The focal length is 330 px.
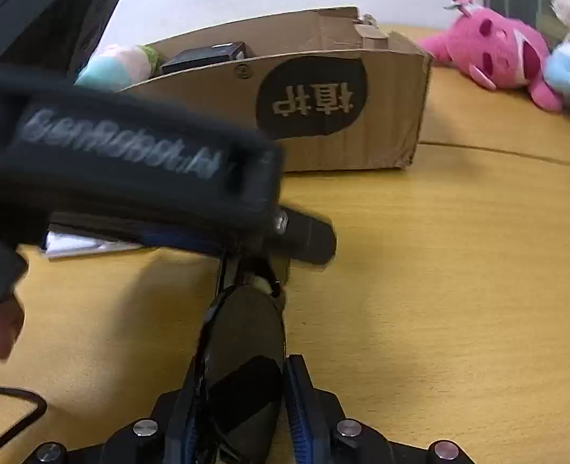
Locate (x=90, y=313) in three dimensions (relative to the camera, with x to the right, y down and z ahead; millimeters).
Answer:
(-119, 47, 172)

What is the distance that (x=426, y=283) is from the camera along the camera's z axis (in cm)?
16.3

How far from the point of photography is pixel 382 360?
13.5 centimetres

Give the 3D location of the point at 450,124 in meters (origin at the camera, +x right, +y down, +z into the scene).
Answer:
(0.170, -0.113, 0.293)

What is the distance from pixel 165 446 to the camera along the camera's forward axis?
0.063 m

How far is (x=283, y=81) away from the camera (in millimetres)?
174

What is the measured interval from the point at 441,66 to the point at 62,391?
593mm

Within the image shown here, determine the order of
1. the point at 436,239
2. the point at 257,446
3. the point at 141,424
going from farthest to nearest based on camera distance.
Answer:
the point at 436,239
the point at 257,446
the point at 141,424

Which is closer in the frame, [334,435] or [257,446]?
[334,435]

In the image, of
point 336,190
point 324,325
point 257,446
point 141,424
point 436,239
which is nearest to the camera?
point 141,424

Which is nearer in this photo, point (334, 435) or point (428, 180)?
point (334, 435)

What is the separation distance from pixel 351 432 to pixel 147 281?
153 millimetres

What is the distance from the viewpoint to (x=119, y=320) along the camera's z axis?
16.6 cm

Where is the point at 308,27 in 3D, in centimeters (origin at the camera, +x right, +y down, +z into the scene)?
(4.2, -30.3, 41.8)

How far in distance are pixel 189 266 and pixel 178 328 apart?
0.141 feet

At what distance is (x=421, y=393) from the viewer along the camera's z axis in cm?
12.1

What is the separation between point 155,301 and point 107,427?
76 millimetres

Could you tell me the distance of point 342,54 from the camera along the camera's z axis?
6.31 inches

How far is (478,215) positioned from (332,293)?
0.120 meters

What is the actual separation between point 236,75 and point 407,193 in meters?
0.134

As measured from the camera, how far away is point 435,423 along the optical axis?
0.362ft

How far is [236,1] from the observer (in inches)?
30.59

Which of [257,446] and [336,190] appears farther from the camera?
[336,190]
